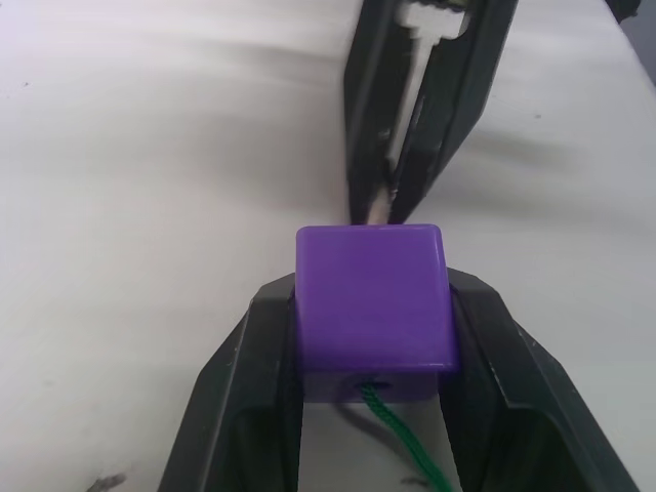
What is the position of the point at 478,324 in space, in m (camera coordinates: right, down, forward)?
(0.026, 0.014, 0.069)

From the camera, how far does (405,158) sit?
0.310ft

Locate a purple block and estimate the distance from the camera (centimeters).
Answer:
(374, 309), 7.3 centimeters

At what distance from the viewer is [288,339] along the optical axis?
0.068 metres

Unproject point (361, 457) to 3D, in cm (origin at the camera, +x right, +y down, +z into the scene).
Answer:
(0.7, 4.4, 8.2)

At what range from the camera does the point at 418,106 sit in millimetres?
93

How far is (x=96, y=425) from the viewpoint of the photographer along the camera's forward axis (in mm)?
82

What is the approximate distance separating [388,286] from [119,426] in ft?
0.205

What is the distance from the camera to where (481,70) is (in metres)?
0.092

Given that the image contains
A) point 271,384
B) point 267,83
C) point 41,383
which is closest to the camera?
point 271,384

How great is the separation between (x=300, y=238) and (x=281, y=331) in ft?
0.072

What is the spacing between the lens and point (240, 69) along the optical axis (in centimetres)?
14.3

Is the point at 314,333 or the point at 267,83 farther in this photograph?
the point at 267,83

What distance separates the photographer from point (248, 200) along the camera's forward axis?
0.112 metres

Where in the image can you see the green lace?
(412, 445)

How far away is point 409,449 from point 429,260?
0.129 feet

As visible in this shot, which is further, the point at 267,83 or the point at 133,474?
the point at 267,83

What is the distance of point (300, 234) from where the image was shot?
8.4 centimetres

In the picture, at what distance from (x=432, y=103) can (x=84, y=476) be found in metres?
0.107
